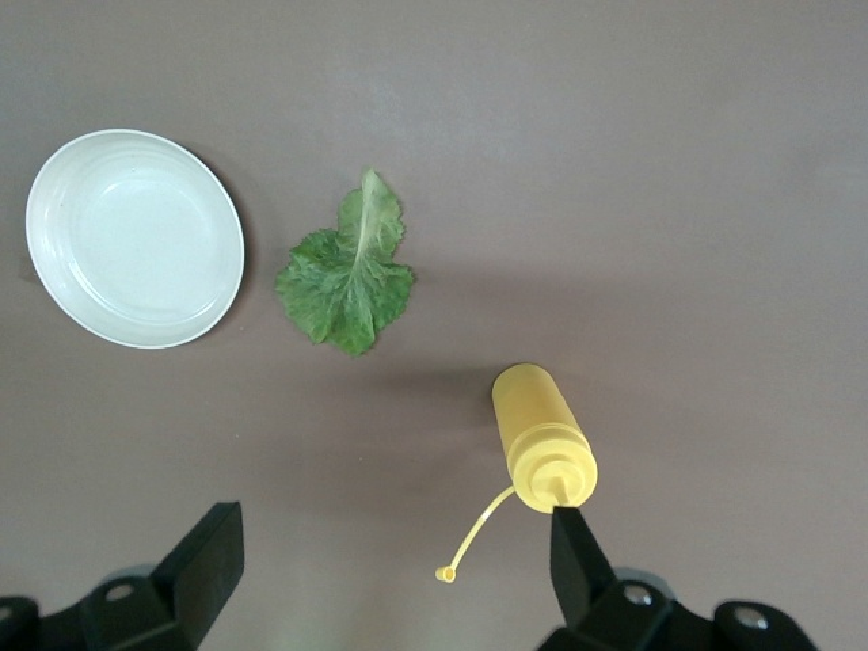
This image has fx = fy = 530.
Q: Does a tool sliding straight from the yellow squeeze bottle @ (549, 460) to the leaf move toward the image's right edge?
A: no
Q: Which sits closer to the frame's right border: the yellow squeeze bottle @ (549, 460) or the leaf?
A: the yellow squeeze bottle
